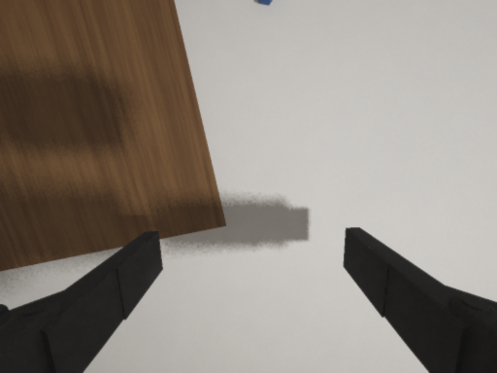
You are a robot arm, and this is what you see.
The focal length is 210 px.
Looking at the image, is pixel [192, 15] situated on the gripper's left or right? left
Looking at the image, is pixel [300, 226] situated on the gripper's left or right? right
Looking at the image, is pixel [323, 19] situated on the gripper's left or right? right
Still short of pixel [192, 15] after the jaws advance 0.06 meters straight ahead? No
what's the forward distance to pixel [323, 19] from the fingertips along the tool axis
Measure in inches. 1.3
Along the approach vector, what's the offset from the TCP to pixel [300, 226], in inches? 1.2
